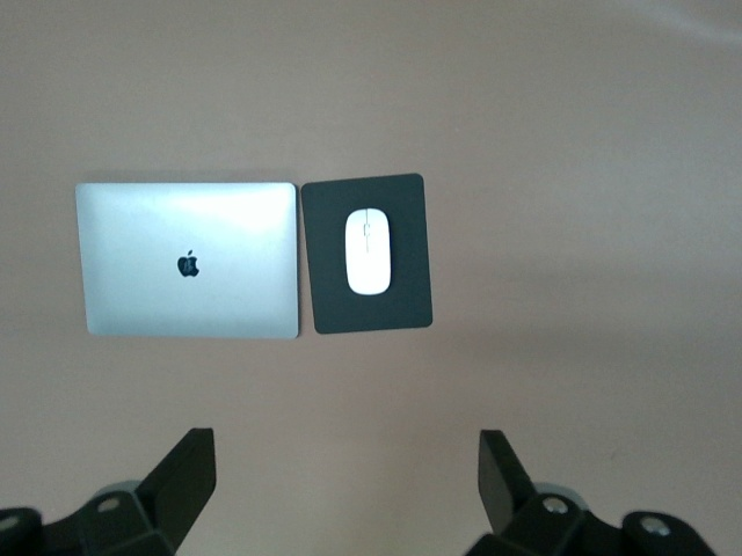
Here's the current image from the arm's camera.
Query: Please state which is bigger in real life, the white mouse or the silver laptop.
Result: The silver laptop.
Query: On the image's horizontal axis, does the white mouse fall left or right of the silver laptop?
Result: Right.
